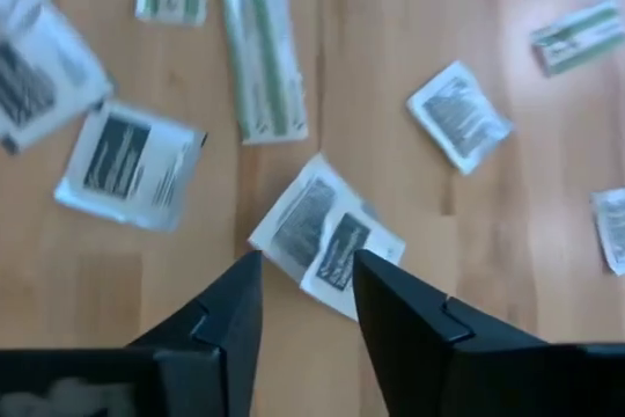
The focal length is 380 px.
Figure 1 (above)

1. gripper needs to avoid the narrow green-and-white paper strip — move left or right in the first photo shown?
left
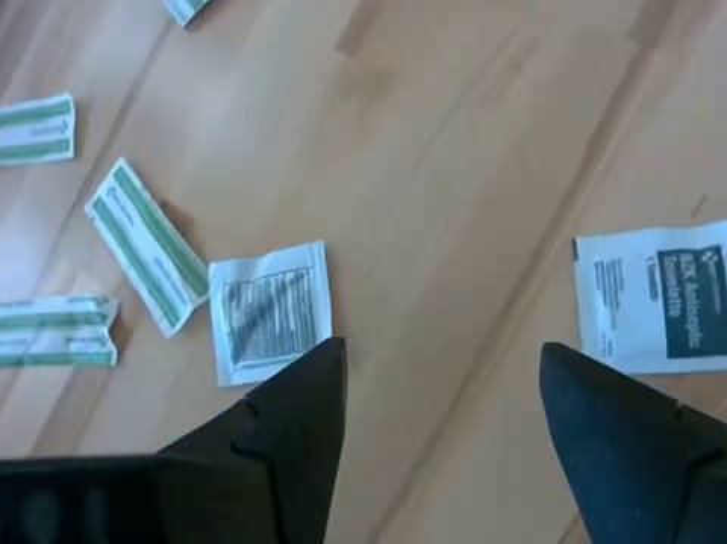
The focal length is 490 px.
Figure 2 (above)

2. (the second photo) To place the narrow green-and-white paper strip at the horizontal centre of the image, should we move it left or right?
right
